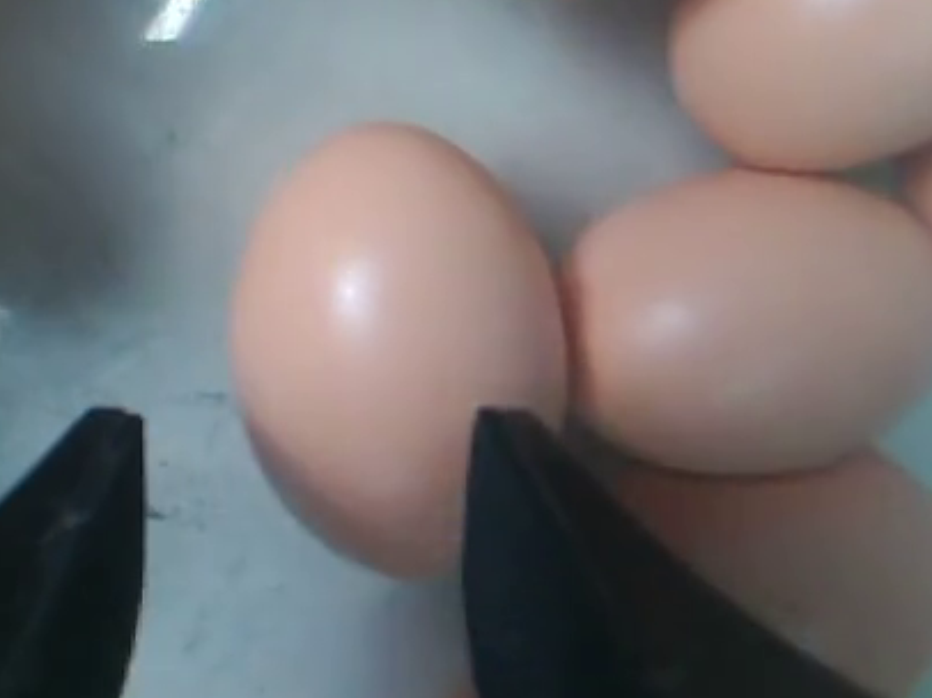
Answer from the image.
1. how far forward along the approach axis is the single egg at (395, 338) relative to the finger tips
0.009 m
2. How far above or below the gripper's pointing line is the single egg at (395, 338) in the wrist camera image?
Up 0.013 m
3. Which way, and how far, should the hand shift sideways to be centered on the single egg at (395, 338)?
Right 0.009 m
